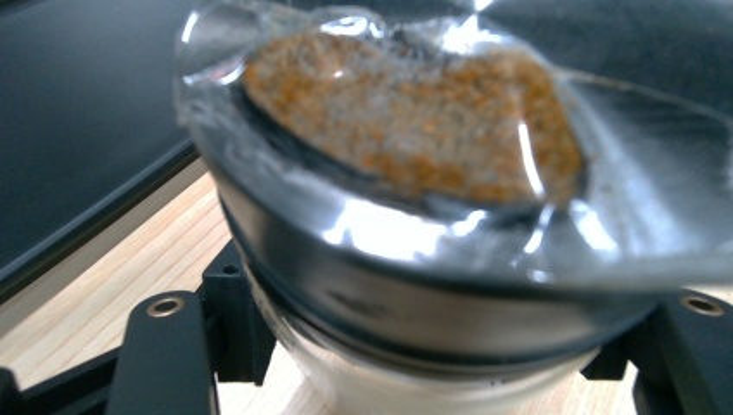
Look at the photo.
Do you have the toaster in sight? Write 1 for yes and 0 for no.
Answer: 0
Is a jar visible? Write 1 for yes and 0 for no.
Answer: 1
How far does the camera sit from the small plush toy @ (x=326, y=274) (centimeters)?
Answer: No small plush toy in this image
